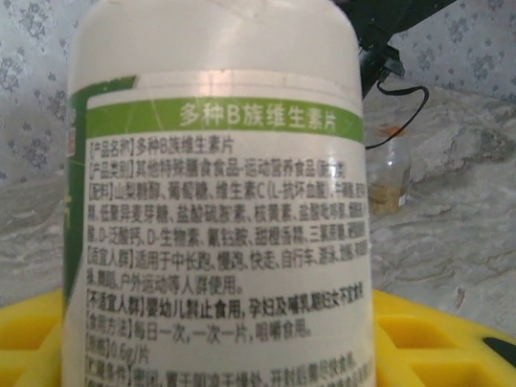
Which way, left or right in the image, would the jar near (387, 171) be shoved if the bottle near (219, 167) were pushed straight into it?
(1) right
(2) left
1
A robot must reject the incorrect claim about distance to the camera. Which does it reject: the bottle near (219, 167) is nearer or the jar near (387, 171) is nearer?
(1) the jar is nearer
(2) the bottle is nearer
1
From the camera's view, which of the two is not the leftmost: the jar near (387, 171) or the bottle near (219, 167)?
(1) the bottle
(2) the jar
2
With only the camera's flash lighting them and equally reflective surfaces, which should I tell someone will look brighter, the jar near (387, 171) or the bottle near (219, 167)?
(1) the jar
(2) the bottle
2
